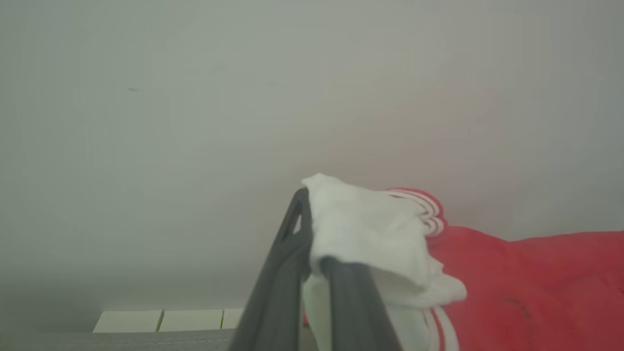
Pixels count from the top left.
Find the distance between the surface at (152, 186) and the camera.
A) 0.15 metres
B) 0.31 metres
C) 1.24 metres
D) 0.62 metres

B

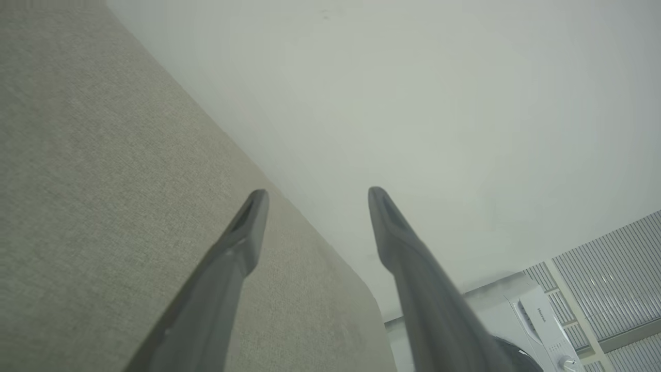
Find the distance between the surface at (81, 307) and the camera.
A) 0.07 metres
B) 0.60 metres
C) 0.14 metres
D) 0.29 metres

C

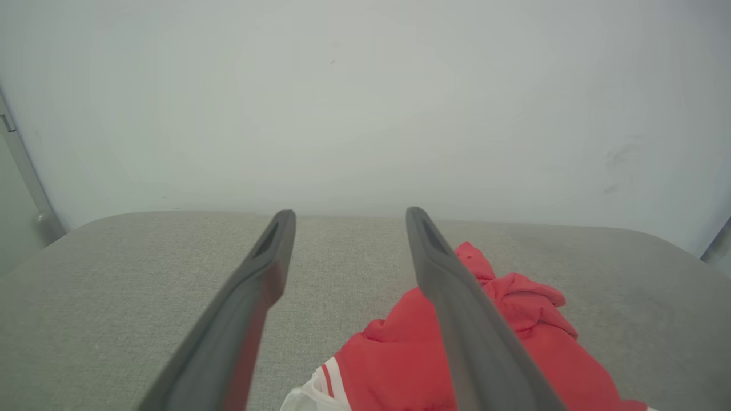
Find the distance between the surface at (466, 192) and the camera.
A) 1.10 metres
B) 0.43 metres
C) 0.68 metres

C

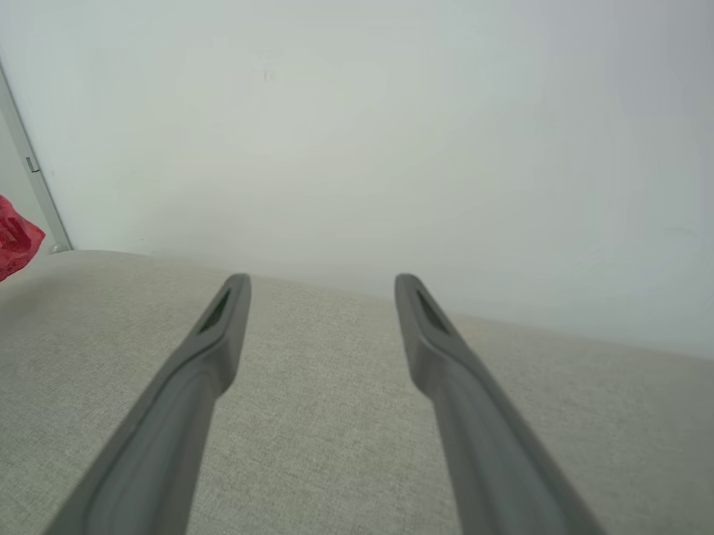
Find the distance between the thin grey strip near (14, 126) and the camera.
A) 0.74 metres
B) 0.37 metres
C) 1.04 metres
D) 0.52 metres

A

